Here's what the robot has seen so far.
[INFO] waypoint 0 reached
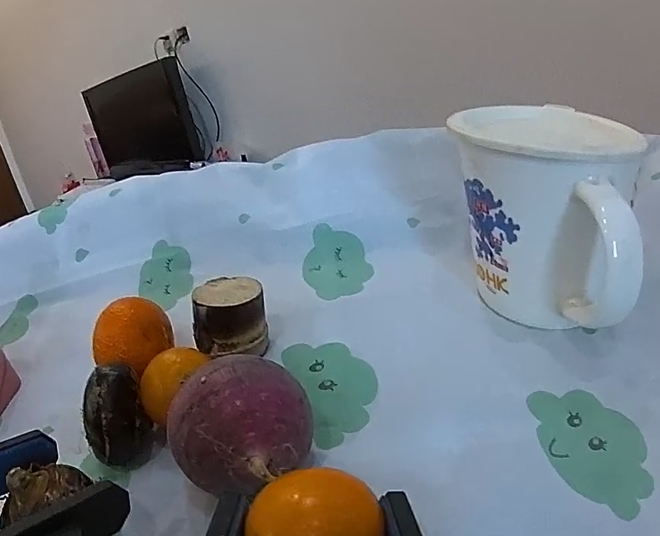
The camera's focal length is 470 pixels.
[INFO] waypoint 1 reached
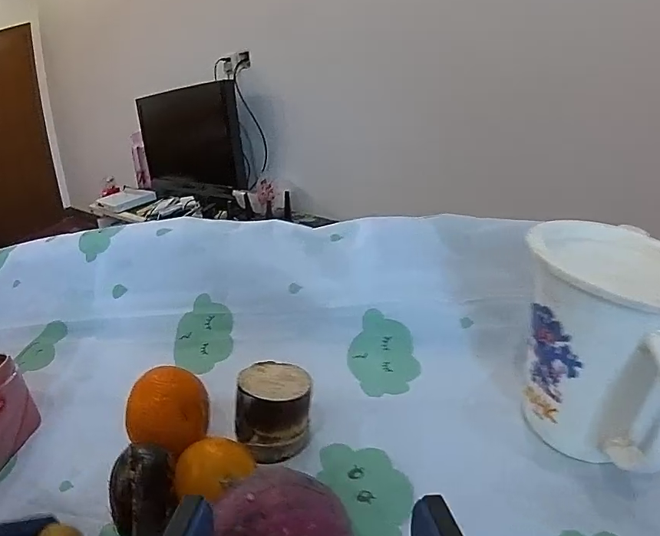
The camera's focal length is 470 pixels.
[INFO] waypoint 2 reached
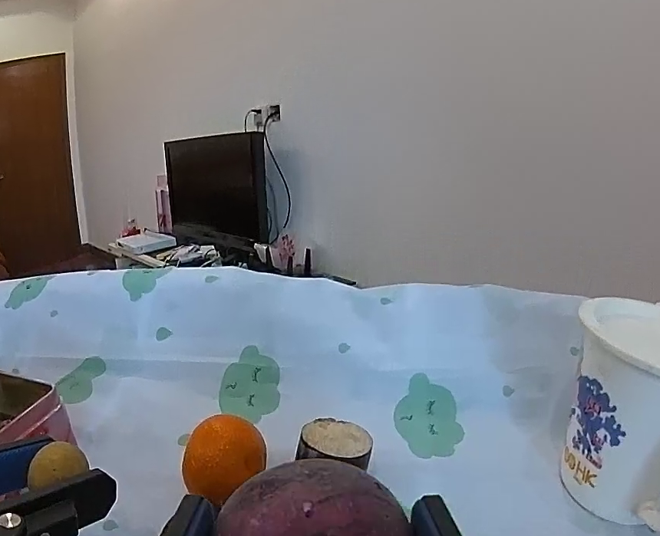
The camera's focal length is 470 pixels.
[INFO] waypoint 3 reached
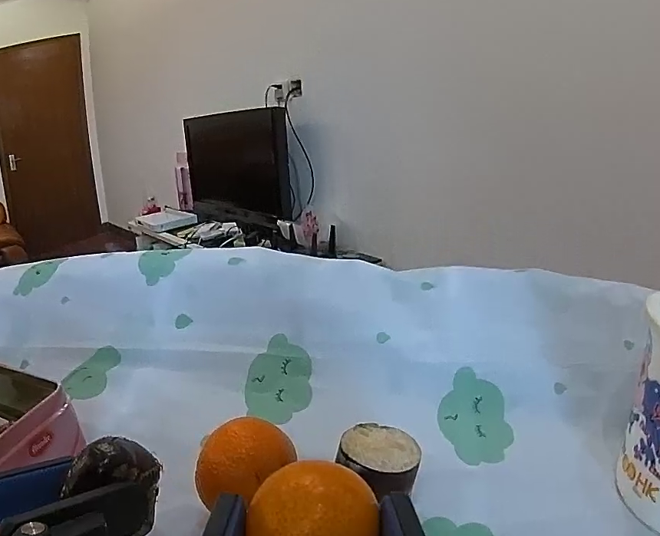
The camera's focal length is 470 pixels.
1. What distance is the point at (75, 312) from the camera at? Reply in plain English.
It's roughly 34.2 cm from the lens.
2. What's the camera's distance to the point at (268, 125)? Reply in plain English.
Approximately 172.2 cm.
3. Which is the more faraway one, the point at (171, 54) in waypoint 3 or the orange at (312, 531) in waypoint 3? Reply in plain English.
I'd go with the point at (171, 54) in waypoint 3.
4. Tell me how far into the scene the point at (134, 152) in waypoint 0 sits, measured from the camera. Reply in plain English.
That's 195.3 cm.
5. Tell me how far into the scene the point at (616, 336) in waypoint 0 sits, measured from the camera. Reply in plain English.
About 20.4 cm.
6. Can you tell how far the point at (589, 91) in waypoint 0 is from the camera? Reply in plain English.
Around 93.3 cm.
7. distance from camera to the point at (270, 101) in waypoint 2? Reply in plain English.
Close to 183.5 cm.
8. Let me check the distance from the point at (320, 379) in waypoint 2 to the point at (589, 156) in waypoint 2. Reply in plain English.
approx 102.8 cm
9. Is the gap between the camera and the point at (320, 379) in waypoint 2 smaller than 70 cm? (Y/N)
Y
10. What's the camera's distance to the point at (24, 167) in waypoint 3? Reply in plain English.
The depth is 356.0 cm.
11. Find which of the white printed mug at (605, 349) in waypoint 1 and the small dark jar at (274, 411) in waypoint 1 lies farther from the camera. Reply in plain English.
the small dark jar
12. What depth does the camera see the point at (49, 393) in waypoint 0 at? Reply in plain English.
The camera is 23.5 cm from the point at (49, 393) in waypoint 0.
